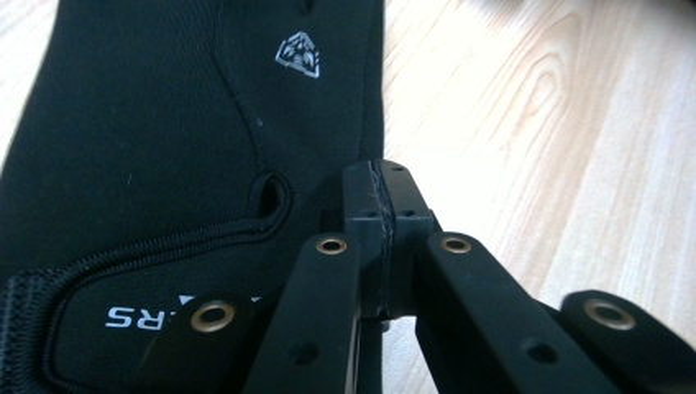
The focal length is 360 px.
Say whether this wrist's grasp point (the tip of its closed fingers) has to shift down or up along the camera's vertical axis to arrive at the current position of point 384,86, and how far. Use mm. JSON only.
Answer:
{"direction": "up", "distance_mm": 49}

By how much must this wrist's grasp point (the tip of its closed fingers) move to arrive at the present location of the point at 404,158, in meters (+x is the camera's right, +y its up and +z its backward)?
(0.012, 0.017, -0.030)

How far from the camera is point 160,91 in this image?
0.106 meters

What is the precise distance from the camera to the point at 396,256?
0.086 metres

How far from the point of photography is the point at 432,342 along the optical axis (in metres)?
0.076

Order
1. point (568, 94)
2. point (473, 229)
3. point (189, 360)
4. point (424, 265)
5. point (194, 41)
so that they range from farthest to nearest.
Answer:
point (568, 94) > point (473, 229) > point (194, 41) > point (424, 265) > point (189, 360)

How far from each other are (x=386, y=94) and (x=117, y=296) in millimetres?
116

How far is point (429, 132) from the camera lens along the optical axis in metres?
0.148

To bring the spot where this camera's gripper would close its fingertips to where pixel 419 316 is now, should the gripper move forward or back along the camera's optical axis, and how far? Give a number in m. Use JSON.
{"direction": "back", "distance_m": 0.027}

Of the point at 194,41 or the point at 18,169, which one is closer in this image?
the point at 18,169

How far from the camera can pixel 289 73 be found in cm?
12.5

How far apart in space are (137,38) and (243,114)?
0.131 feet

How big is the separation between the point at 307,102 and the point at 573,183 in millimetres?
124

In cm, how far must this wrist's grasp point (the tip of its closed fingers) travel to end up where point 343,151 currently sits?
2.4

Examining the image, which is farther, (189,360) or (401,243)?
(401,243)

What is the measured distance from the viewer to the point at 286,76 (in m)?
0.125

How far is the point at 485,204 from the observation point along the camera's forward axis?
0.144m

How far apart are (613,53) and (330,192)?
18.9cm

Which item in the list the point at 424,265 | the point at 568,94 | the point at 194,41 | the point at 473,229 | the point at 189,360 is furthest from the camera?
the point at 568,94

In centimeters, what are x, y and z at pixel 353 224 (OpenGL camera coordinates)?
(0.1, -0.6, -8.4)

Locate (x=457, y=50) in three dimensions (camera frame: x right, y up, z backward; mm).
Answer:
(51, 70, -168)

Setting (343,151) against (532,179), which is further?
(532,179)

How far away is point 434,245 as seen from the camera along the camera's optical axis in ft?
0.251

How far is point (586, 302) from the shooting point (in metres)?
0.061

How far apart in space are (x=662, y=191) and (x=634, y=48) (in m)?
0.088

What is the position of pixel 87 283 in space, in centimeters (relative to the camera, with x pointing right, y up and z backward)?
(-6.5, -2.1, -8.8)
